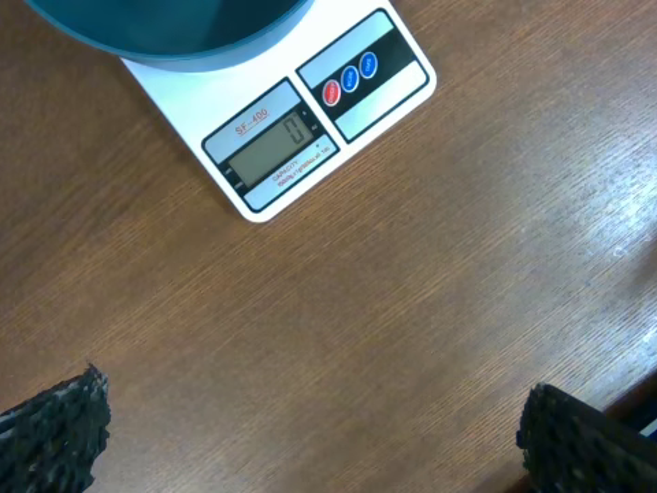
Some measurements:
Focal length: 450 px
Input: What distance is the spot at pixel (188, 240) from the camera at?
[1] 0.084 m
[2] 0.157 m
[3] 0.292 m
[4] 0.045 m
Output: 3
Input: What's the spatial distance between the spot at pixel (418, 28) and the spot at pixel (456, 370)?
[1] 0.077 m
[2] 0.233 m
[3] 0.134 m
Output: 2
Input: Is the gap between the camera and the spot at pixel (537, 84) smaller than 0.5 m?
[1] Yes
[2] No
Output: 1
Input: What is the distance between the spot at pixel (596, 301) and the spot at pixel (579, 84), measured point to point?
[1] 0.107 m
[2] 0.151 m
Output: 2
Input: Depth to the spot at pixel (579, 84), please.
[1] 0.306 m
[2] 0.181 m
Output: 1
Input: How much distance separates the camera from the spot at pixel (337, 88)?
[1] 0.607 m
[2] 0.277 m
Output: 2
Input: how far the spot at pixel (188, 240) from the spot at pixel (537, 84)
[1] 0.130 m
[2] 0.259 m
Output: 2
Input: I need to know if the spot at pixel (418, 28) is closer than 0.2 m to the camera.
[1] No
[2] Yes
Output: 1
